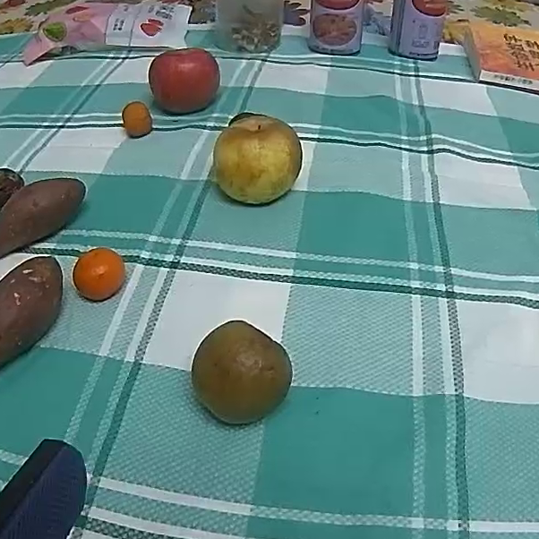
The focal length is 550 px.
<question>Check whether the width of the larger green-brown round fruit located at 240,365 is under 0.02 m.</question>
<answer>nope</answer>
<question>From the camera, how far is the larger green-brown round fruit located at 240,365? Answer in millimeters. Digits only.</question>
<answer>248</answer>
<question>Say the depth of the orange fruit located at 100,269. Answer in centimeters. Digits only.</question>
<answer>31.5</answer>
